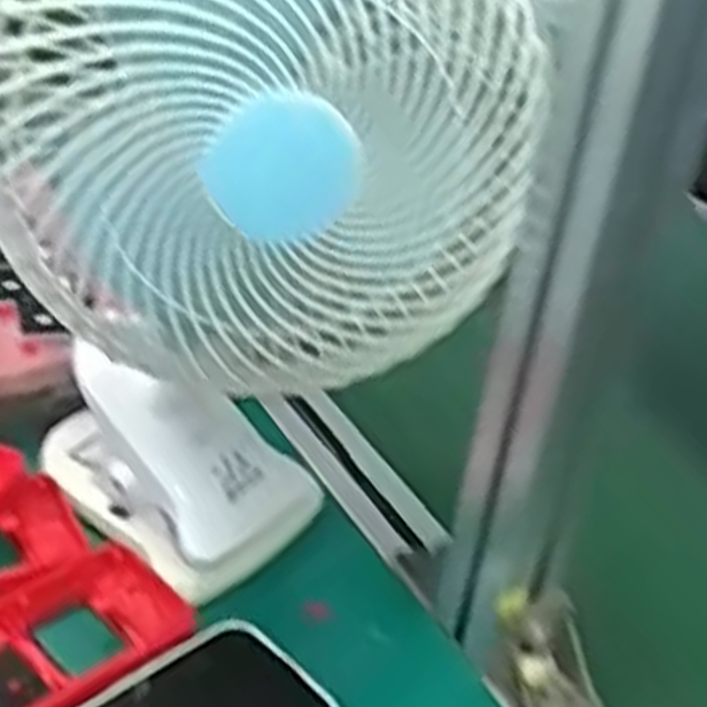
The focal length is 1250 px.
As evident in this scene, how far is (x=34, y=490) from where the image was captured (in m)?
0.60

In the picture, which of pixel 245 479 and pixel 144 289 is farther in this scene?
pixel 245 479

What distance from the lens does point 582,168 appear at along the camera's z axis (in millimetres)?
441

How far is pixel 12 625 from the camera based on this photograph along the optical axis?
1.776ft

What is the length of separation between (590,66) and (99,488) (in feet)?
1.04

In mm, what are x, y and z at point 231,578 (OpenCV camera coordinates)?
(-58, 106, 588)

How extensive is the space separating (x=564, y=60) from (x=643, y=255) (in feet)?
0.25

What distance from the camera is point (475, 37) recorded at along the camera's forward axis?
1.456 feet

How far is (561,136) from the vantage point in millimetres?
445

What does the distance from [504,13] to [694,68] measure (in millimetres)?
70

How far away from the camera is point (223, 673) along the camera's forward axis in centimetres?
61.8

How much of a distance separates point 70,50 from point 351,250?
0.407 feet

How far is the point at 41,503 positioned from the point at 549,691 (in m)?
0.26

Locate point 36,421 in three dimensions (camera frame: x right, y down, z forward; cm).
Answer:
(-16.7, 3.6, 65.3)

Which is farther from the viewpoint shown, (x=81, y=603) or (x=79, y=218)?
(x=81, y=603)

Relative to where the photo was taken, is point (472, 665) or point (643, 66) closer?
point (643, 66)

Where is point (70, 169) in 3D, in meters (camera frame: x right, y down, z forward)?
(-0.100, -0.065, 0.437)

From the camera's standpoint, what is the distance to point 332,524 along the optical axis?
2.046 feet

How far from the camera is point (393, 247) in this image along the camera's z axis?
474mm

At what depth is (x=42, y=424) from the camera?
658 mm

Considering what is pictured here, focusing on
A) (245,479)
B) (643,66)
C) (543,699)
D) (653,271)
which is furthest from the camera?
(245,479)

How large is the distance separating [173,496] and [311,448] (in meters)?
0.07

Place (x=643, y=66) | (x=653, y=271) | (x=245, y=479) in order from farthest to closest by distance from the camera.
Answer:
(x=245, y=479)
(x=653, y=271)
(x=643, y=66)
